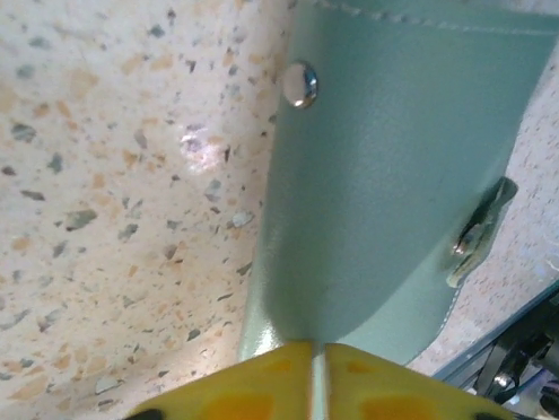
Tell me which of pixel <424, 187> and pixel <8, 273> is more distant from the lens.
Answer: Pixel <424, 187>, it's more distant.
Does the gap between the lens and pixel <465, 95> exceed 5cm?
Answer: Yes
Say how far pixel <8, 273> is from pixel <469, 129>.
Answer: roughly 9cm
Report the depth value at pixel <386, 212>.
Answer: It's roughly 9cm from the lens.
